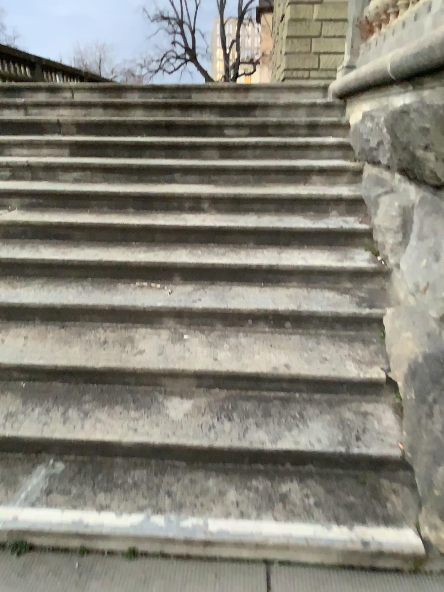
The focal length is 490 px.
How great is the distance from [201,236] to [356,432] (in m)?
1.56

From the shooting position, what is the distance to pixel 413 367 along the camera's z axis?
6.35 ft

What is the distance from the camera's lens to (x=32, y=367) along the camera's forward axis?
7.32 ft

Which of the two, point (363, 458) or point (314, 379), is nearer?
point (363, 458)

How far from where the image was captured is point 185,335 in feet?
8.00

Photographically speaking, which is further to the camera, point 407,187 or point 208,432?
point 407,187

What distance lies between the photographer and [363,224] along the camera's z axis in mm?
2984

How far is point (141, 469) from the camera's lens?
1.96 meters

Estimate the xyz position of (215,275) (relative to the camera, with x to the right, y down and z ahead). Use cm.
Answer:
(-3, -8, 281)

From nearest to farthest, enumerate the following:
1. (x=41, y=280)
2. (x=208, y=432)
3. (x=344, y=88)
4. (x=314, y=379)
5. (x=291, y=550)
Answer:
(x=291, y=550), (x=208, y=432), (x=314, y=379), (x=41, y=280), (x=344, y=88)

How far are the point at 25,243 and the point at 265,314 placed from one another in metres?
1.57

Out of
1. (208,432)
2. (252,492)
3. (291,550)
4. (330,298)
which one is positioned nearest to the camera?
(291,550)

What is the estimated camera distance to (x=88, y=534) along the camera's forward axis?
5.57ft

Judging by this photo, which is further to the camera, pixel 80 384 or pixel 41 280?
pixel 41 280

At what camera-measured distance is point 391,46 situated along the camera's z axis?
3236mm

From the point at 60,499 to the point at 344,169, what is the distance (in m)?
2.86

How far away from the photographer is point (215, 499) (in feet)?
5.94

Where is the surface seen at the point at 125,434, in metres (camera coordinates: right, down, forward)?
(-0.39, 0.58, 1.97)

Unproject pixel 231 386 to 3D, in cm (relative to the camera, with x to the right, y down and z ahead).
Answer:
(5, 45, 226)

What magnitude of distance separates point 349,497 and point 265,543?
1.31ft

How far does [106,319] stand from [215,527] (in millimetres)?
1258

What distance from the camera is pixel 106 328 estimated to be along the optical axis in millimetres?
2508

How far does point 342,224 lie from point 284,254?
0.43 metres
